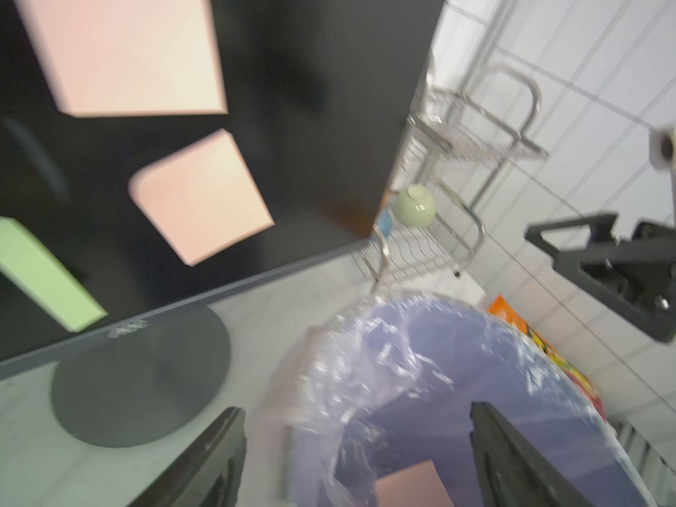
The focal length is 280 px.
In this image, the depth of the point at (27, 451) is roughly 30cm.
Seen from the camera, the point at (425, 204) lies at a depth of 71cm.
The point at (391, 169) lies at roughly 37cm from the camera.
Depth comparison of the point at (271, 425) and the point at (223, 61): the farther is the point at (223, 61).
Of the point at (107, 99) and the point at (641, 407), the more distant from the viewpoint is the point at (641, 407).
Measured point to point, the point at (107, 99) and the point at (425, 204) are 65cm apart.
